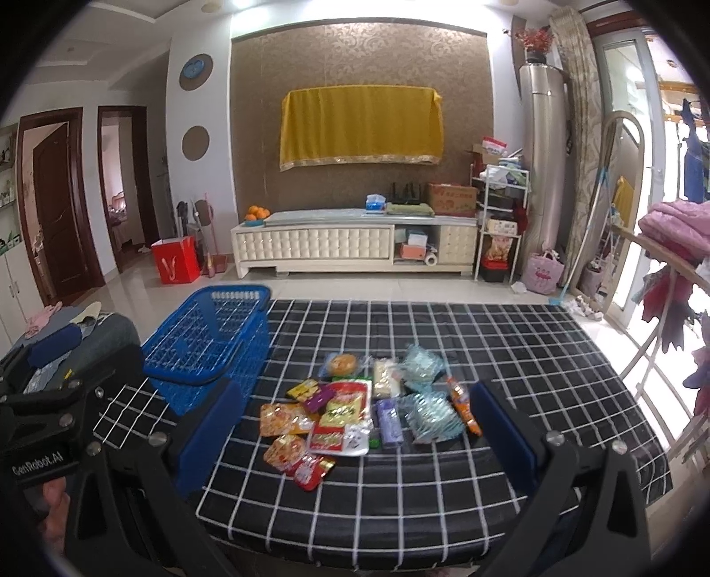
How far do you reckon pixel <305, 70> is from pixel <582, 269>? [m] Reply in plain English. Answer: From pixel <305, 70> to pixel <582, 269> it is 2.64m.
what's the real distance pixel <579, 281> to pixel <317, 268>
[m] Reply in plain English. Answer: The straight-line distance between pixel <579, 281> and pixel <317, 268> is 2.09m.
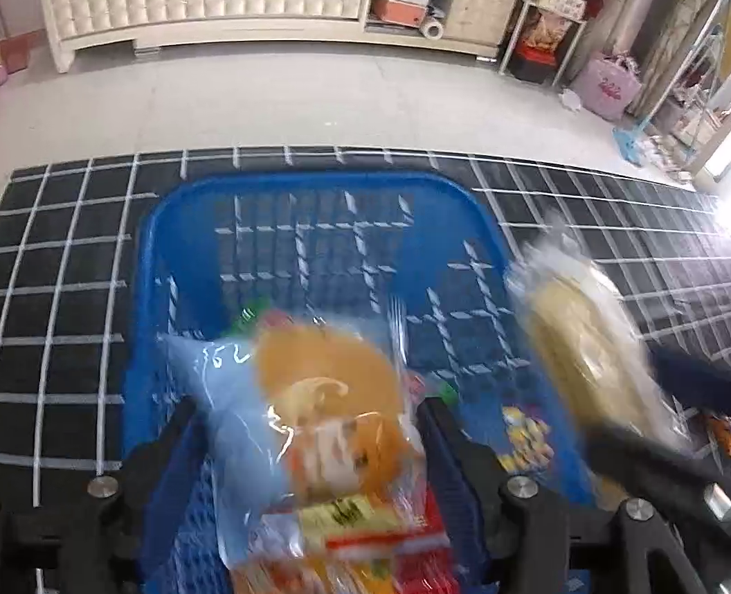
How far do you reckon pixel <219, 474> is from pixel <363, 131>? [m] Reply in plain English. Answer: From pixel <219, 474> to pixel <363, 131> it is 1.18m.
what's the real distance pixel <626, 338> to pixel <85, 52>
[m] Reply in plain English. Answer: The straight-line distance between pixel <626, 338> and pixel <85, 52> is 1.83m.
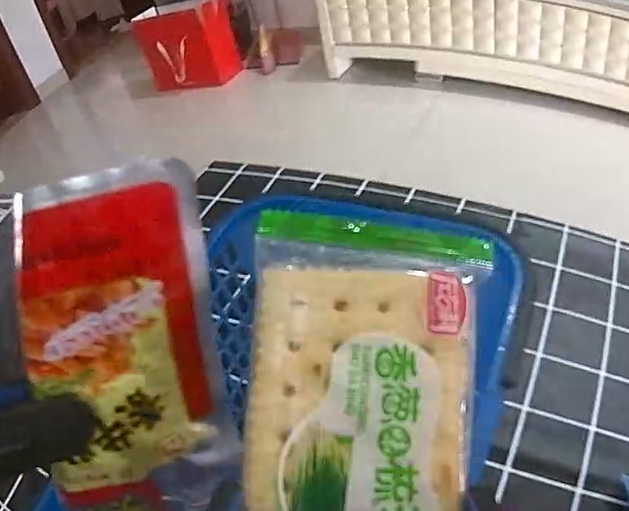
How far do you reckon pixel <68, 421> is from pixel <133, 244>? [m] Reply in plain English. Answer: From pixel <68, 421> to pixel <133, 244> it is 0.05m.
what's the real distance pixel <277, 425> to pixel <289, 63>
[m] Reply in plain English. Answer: The straight-line distance between pixel <277, 425> and pixel <289, 63> is 1.99m.
